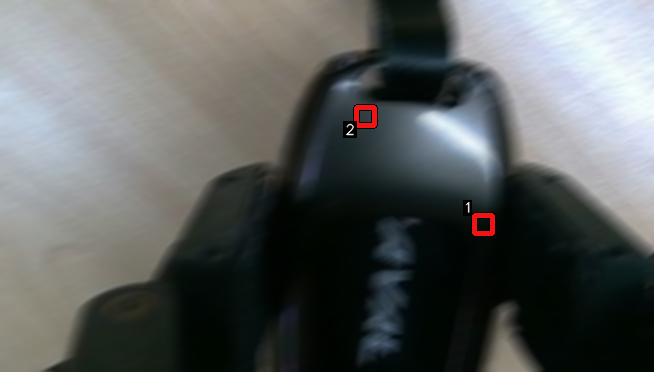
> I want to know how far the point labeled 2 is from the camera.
0.082 m
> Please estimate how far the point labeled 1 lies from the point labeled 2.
0.024 m
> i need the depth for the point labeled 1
0.082 m
